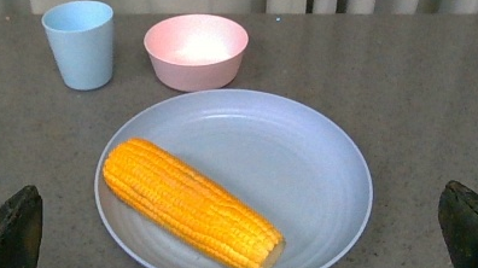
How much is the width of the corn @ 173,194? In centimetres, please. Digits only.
4.8
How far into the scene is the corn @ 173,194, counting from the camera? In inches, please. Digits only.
14.3
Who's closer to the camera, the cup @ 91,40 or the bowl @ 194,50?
cup
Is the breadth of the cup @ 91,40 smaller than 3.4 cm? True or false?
false
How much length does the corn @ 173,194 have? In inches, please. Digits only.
6.2
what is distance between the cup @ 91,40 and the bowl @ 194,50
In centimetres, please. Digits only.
14.6
